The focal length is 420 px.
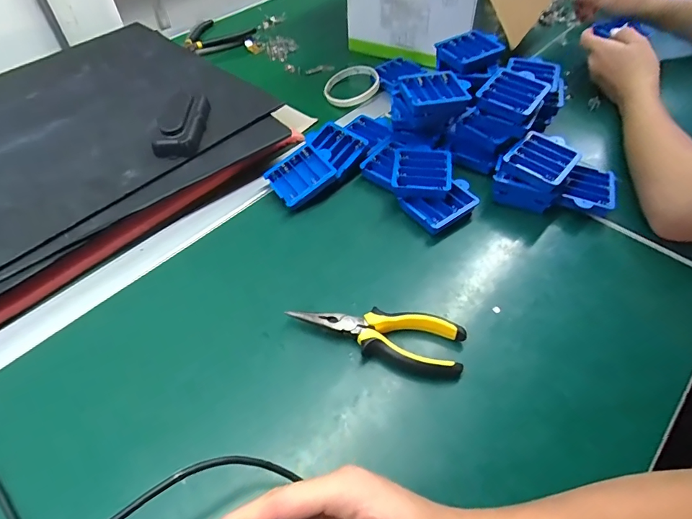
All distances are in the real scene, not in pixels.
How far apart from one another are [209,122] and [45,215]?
0.205 meters

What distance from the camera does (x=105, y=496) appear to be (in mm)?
311

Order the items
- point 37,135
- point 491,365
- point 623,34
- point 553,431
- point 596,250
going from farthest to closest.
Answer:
point 623,34 → point 37,135 → point 596,250 → point 491,365 → point 553,431

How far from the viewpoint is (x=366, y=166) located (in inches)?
20.11

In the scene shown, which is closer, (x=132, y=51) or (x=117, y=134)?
(x=117, y=134)

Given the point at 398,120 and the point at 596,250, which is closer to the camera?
the point at 596,250

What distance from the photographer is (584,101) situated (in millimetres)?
611

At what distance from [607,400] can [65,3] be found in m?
1.157

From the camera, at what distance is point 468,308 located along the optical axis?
0.407 metres

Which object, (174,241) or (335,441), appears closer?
(335,441)

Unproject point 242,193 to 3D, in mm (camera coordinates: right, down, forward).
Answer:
(-121, -77, 498)

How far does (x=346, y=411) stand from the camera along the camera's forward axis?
0.346 m

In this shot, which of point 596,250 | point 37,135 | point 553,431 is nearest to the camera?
point 553,431

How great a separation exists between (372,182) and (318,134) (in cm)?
9.4

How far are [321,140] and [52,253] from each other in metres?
0.312

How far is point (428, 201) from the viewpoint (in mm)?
472

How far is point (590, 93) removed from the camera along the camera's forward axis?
0.596 m

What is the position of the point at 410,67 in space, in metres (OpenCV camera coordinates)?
(0.099, -0.294, 0.649)

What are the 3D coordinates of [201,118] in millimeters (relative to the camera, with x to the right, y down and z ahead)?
(-168, -164, 493)

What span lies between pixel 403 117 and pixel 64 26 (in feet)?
2.730

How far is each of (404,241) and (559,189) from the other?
0.169 metres

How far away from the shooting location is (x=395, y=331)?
1.271 feet

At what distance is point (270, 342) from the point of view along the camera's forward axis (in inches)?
15.39
